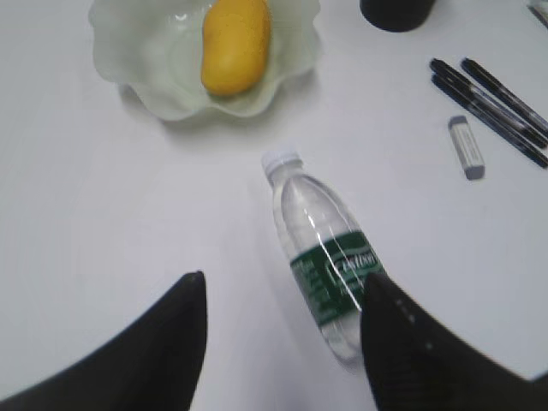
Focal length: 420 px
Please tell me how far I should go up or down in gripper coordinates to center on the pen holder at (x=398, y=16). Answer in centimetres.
8.6 centimetres up

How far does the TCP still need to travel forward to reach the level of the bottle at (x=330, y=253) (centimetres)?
about 16.3 centimetres

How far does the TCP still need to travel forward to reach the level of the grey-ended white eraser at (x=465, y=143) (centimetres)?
about 27.4 centimetres

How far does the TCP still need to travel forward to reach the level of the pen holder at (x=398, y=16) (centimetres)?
about 38.3 centimetres

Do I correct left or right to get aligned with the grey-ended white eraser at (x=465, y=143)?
right

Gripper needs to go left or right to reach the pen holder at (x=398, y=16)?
right

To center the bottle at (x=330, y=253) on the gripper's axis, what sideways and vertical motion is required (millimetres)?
36 millimetres right, 72 millimetres down

